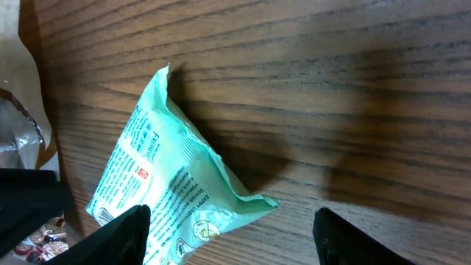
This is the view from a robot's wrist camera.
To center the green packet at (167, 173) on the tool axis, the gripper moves 31 millimeters left and 7 millimeters up.
